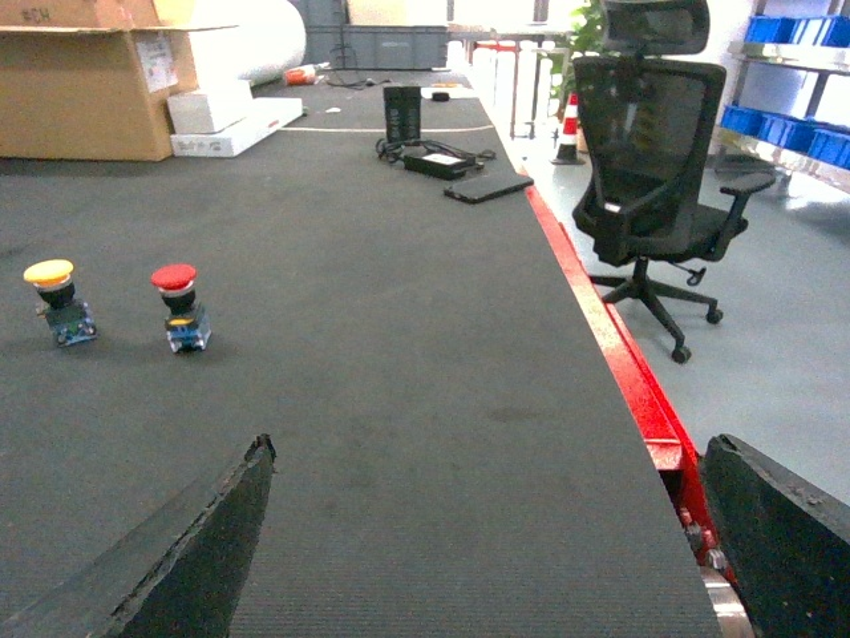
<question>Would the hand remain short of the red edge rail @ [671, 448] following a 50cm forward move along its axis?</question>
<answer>No</answer>
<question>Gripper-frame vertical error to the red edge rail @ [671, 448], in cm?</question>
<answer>down 22.1</answer>
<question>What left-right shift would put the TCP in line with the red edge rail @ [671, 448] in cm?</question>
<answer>right 17.4</answer>
